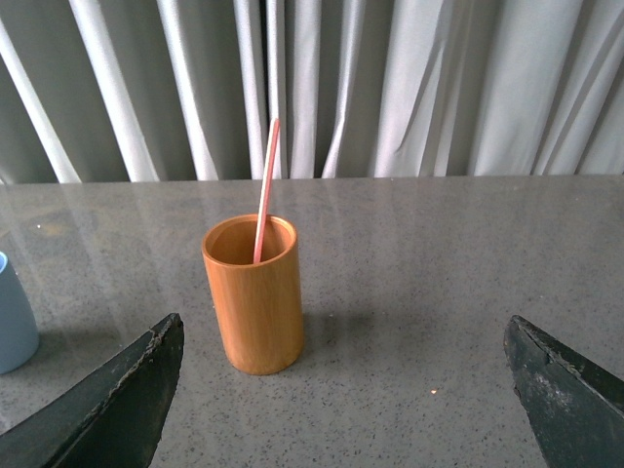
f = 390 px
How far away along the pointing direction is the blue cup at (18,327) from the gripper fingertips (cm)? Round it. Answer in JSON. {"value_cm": 20}
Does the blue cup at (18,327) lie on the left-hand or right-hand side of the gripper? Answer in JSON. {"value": "left"}
